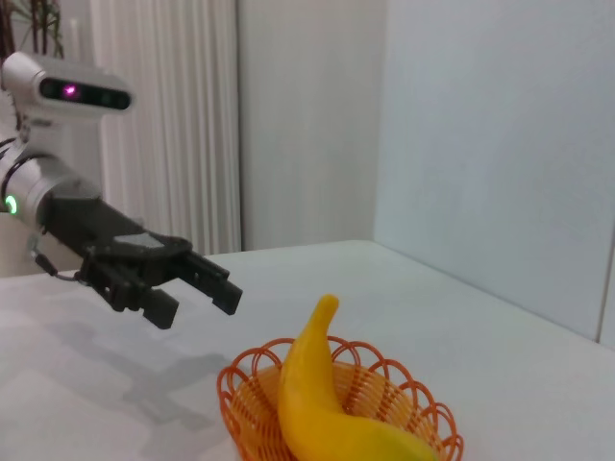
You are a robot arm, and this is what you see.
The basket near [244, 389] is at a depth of 15 inches.
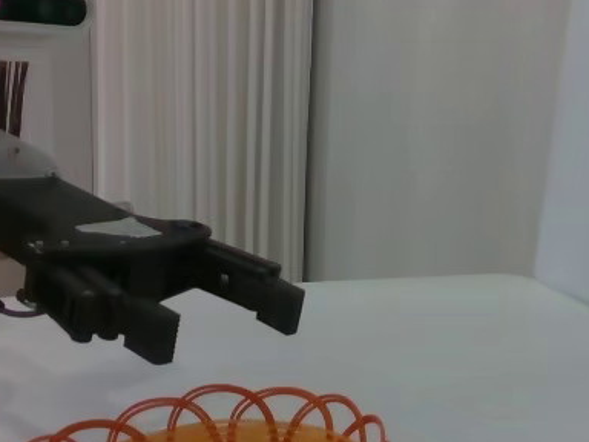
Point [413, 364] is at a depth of 25 inches.
